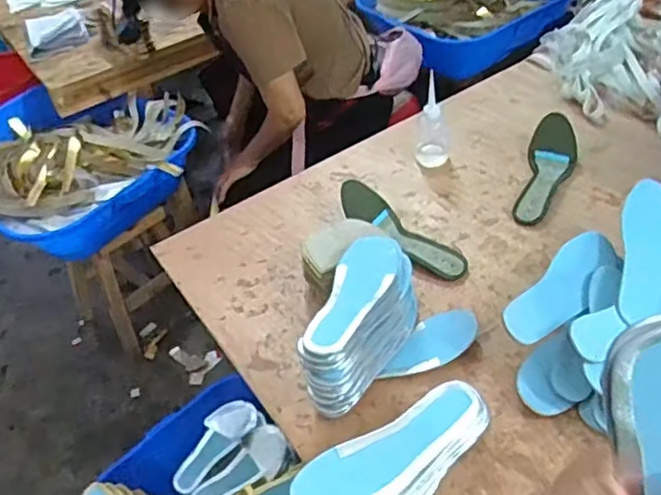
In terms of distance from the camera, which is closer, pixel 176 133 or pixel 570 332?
pixel 570 332

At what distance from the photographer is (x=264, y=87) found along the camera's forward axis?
1.40 m

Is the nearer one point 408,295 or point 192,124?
point 408,295

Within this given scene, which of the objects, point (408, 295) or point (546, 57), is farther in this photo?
point (546, 57)

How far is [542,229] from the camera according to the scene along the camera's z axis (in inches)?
42.26

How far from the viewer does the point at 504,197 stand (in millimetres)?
1147

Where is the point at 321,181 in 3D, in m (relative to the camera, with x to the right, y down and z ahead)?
(-0.016, -0.130, 1.257)

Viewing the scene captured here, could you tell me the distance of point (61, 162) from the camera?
162.0cm

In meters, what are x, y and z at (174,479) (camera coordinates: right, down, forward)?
(-0.356, 0.531, 1.485)

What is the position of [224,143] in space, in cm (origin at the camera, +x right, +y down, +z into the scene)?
(-30.7, -30.1, 187.7)

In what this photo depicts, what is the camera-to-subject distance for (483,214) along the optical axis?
1125mm

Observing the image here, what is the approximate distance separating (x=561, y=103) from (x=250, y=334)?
817mm

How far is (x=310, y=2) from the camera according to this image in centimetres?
142.2

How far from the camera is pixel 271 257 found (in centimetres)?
111.7

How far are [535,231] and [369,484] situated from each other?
0.55 m

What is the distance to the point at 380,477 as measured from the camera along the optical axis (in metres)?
0.73

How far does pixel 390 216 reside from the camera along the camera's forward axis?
1.12 m

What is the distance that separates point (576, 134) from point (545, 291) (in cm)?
47.4

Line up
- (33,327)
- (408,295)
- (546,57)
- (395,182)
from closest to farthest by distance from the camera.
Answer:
(408,295) → (395,182) → (546,57) → (33,327)

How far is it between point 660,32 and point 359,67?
66.9 centimetres

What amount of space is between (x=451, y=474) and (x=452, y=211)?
1.631ft

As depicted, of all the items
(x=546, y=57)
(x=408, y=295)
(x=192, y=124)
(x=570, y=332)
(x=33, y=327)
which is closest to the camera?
(x=570, y=332)

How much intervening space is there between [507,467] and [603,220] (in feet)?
1.56
